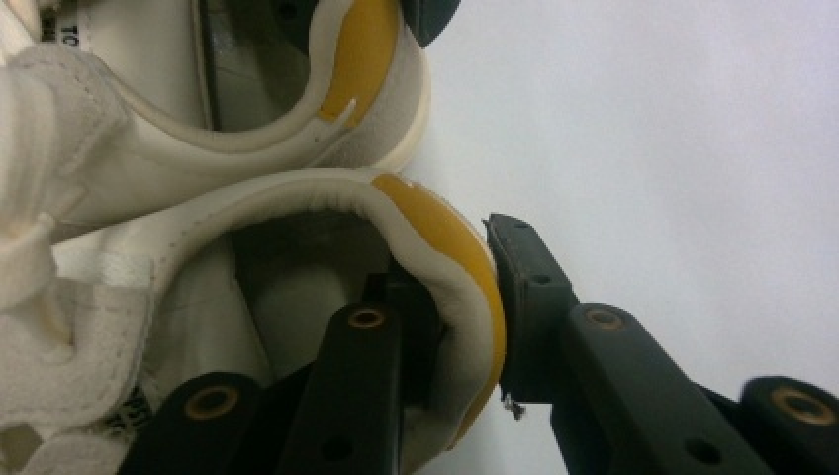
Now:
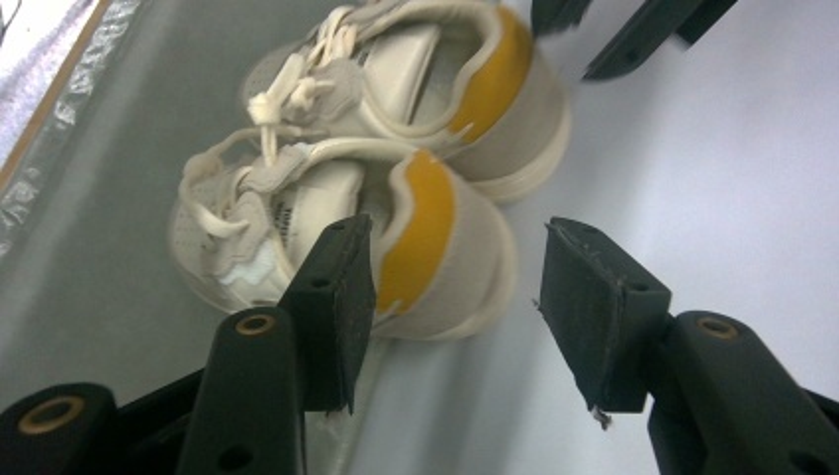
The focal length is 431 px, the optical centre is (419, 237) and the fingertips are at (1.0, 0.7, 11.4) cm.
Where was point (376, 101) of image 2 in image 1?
[158, 111]
